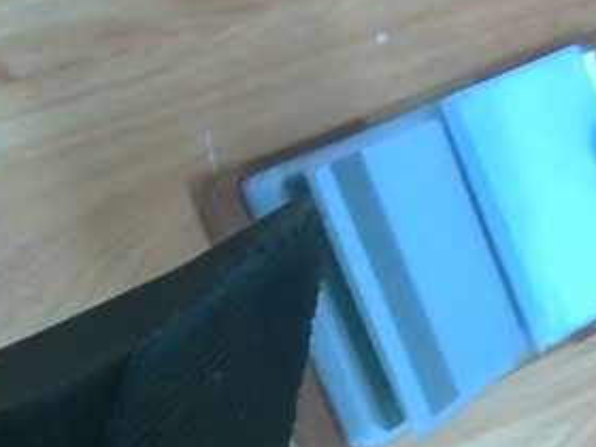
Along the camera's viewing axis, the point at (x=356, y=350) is 0.299 meters out.
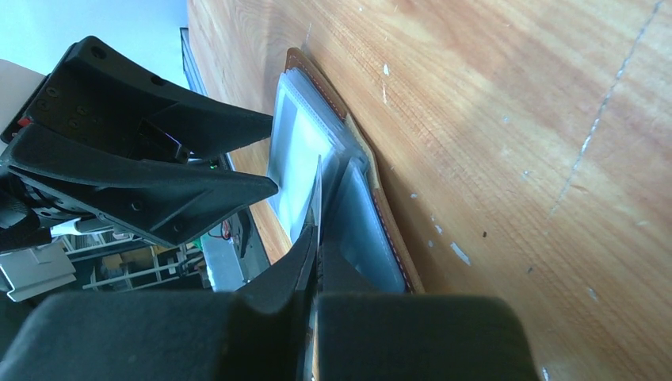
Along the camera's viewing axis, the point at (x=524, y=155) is 0.085 meters out.
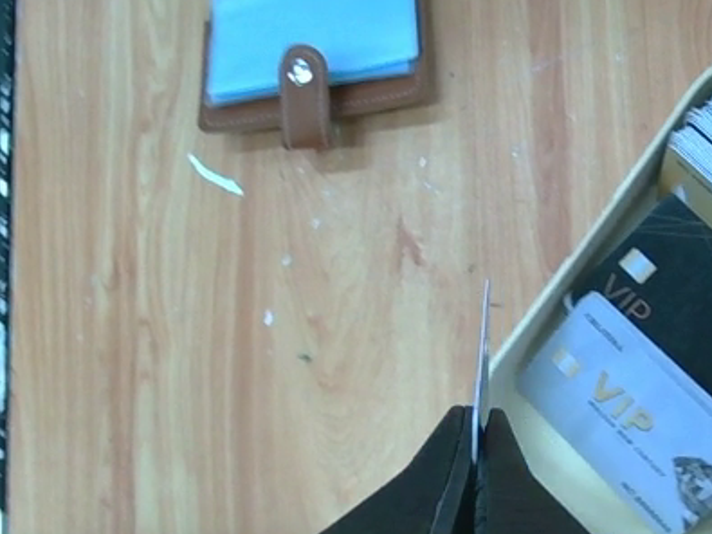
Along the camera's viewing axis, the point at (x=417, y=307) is 0.331 meters out.
